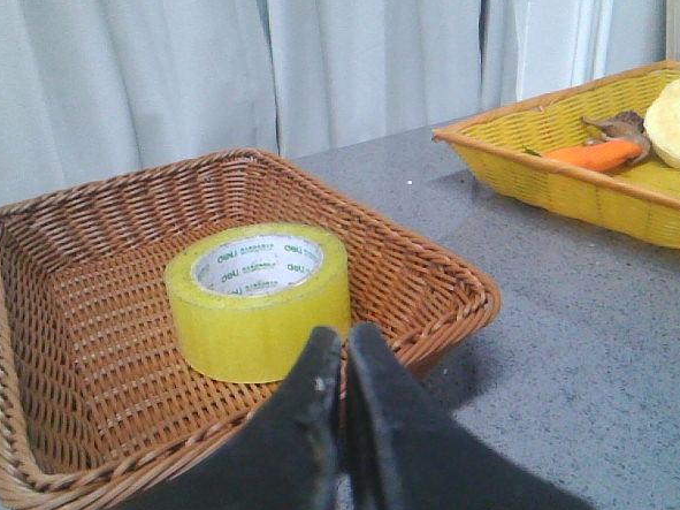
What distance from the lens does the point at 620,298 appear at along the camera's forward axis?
15.57 inches

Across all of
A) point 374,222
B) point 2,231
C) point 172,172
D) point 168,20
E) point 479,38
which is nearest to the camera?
point 374,222

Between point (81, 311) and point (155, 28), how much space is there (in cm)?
32.2

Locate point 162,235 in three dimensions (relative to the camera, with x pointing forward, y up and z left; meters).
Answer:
(0.494, 0.017, 0.154)

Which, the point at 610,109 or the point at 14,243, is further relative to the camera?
the point at 610,109

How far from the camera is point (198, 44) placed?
57.6 cm

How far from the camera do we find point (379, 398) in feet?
0.269

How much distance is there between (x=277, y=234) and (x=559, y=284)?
0.208 metres

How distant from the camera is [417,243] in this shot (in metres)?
0.348

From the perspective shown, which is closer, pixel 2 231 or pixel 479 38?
pixel 2 231

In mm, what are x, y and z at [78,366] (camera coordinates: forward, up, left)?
(350, -68, 159)

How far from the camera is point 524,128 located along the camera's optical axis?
1.953 feet

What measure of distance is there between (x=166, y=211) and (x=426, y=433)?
0.456m

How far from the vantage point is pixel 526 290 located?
412 mm

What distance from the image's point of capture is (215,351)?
311 millimetres

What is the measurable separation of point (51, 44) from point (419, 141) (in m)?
0.432

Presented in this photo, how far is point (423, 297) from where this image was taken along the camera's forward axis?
0.336 m

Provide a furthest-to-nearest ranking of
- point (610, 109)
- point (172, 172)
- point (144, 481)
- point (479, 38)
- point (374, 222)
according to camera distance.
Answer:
point (479, 38) → point (610, 109) → point (172, 172) → point (374, 222) → point (144, 481)

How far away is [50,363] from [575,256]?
14.69 inches

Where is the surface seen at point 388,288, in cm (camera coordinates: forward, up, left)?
(36.2, -2.1, -3.1)

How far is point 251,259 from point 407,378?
29.2 cm

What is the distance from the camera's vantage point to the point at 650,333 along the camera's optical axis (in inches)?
14.24

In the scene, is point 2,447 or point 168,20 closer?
point 2,447
